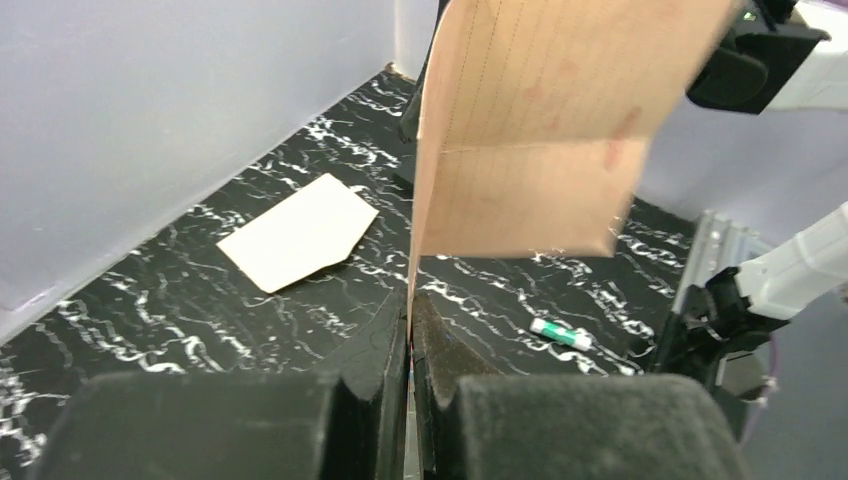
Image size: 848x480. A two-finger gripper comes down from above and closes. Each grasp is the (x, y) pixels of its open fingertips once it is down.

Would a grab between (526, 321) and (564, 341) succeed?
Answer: No

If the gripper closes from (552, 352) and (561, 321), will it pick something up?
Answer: Yes

